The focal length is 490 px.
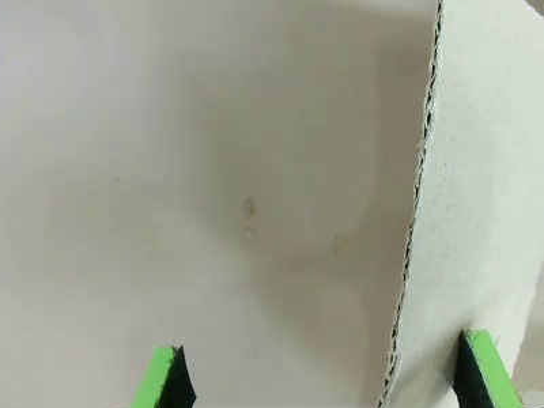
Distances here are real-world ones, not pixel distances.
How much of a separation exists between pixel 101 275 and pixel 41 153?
0.07 meters

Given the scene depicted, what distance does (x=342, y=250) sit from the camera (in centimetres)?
28.5

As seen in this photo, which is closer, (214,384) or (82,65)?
(82,65)

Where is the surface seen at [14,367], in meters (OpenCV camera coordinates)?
(-0.160, 0.101, 0.267)

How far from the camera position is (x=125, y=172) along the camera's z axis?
10.00 inches

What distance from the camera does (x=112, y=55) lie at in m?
0.24

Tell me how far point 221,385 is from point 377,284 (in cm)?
11.5

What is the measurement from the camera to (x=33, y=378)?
10.64 inches

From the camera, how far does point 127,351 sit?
0.908 feet

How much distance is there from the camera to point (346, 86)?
26.4 centimetres

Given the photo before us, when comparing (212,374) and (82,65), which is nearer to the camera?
(82,65)

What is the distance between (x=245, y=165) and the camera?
0.26 meters

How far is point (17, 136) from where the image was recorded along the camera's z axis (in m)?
0.24

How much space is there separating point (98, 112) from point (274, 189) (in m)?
0.10

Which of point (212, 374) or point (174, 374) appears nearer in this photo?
point (174, 374)

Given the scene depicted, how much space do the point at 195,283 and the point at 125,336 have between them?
54mm

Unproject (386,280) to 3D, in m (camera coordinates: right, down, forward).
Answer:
(0.070, 0.047, 0.295)

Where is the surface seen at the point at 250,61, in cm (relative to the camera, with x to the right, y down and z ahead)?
(-1.1, -7.5, 25.3)

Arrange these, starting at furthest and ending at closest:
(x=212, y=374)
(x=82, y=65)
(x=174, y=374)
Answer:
(x=212, y=374) → (x=82, y=65) → (x=174, y=374)

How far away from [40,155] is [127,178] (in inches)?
1.96

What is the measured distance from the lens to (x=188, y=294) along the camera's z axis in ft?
0.90

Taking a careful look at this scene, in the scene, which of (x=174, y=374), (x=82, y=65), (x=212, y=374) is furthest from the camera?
(x=212, y=374)
